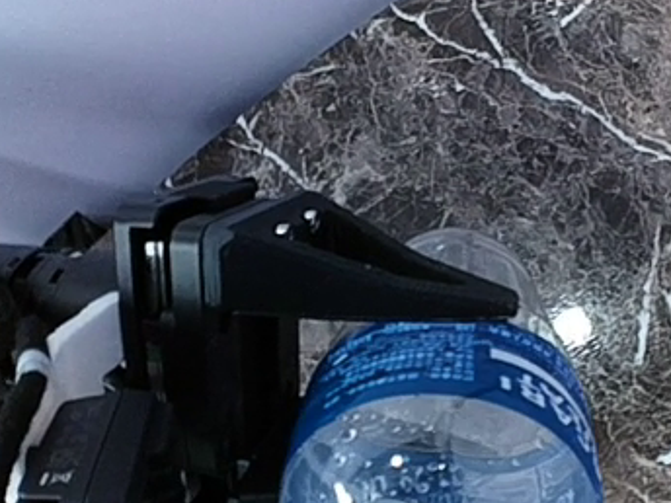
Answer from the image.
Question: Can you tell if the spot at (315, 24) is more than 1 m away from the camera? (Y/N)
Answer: N

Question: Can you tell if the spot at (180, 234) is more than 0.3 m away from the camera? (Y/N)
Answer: N

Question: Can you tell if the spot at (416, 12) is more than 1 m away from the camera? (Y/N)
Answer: N

